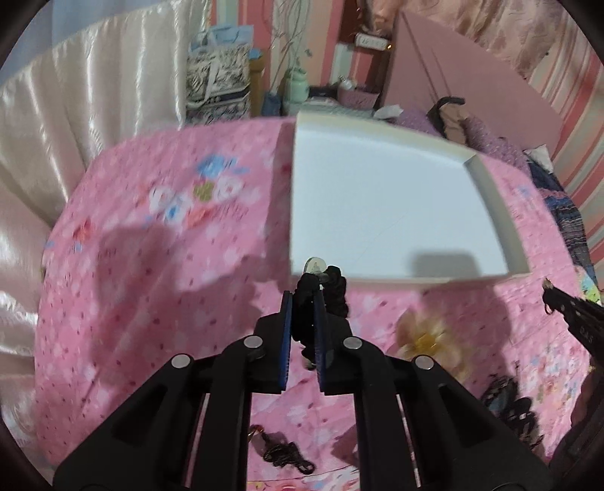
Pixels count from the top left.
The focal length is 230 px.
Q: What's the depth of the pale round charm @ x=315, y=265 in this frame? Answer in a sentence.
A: Measured from the camera, the pale round charm @ x=315, y=265 is 5.4 inches away.
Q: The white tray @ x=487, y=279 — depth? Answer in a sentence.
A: Measured from the camera, the white tray @ x=487, y=279 is 7.9 inches away.
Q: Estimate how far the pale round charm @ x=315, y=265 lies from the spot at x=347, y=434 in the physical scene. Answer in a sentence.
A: The pale round charm @ x=315, y=265 lies at a distance from the spot at x=347, y=434 of about 5.6 inches.
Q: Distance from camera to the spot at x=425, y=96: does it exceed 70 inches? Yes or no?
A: No
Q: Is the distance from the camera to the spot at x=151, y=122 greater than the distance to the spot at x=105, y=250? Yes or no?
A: Yes
